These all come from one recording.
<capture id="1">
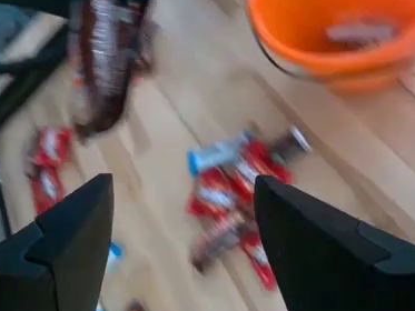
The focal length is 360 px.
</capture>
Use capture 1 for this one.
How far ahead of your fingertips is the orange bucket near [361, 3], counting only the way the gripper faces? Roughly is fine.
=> approximately 33 centimeters
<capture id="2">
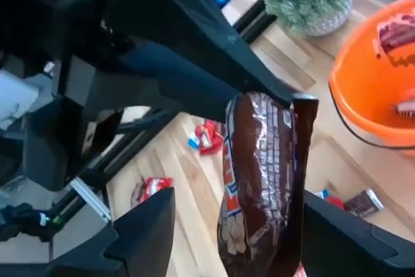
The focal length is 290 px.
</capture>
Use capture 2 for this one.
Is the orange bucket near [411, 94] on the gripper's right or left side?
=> right
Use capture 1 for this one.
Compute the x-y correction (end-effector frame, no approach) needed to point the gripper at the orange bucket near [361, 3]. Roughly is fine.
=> right by 22 centimeters, then up by 5 centimeters
